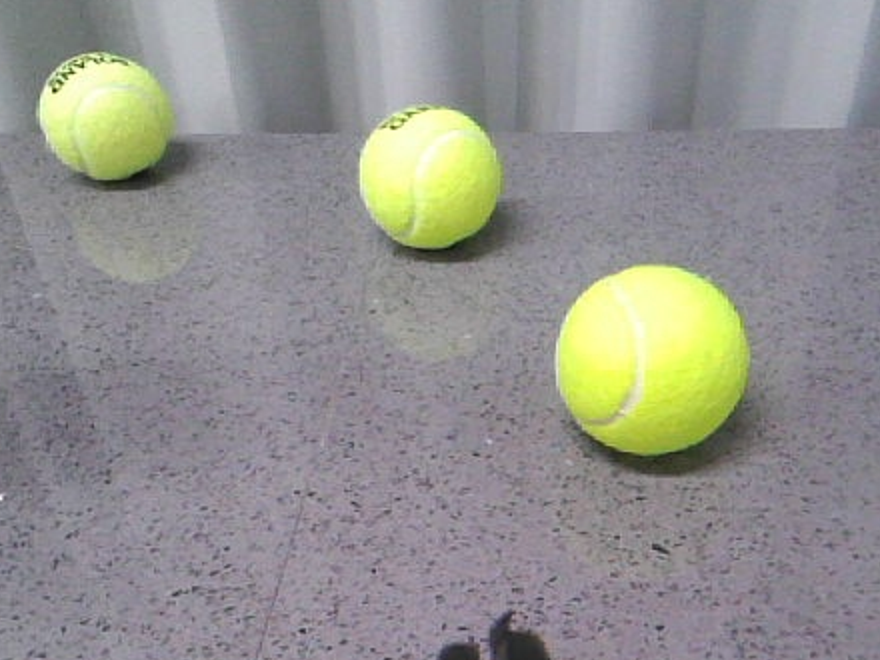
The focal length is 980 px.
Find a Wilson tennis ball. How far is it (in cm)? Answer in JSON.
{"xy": [105, 111], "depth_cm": 52.0}
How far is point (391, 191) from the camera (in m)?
0.456
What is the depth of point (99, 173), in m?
0.543
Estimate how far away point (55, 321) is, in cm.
44.7
